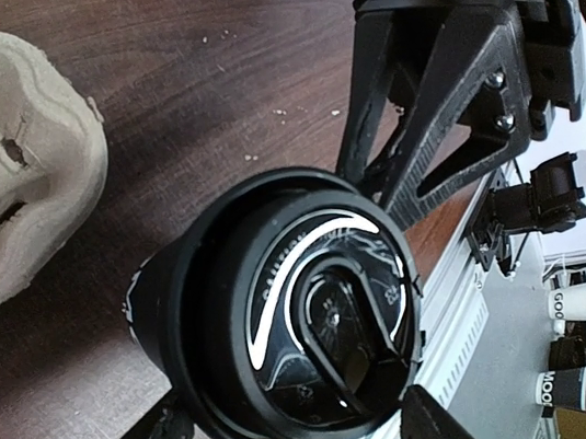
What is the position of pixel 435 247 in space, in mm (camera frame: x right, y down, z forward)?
(148, 30, 364)

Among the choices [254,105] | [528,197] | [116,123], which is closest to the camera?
[116,123]

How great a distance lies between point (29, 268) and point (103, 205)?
0.069 m

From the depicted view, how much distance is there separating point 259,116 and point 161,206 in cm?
9.7

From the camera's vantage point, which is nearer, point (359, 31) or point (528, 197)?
point (359, 31)

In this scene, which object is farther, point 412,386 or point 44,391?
point 44,391

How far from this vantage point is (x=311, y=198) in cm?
8.7

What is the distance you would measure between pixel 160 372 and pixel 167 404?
0.362 feet

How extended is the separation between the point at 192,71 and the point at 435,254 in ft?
0.943

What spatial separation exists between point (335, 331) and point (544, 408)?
2.483 feet

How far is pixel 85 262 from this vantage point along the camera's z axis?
16.4 cm

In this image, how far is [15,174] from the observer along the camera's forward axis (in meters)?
0.144

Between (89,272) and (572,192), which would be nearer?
(89,272)

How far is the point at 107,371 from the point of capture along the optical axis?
159mm

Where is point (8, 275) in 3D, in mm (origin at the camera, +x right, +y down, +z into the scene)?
(-103, 20, 105)

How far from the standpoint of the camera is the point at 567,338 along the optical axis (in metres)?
0.588

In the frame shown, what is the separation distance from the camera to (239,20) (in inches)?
10.00

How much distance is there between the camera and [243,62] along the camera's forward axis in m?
0.250

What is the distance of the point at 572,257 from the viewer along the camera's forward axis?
1.974 ft

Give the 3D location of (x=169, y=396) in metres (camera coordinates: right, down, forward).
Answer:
(-0.031, 0.045, 0.083)

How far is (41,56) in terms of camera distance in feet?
0.405

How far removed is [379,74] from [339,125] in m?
0.176

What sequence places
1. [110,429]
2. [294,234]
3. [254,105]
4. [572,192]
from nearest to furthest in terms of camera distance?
[294,234] → [110,429] → [254,105] → [572,192]
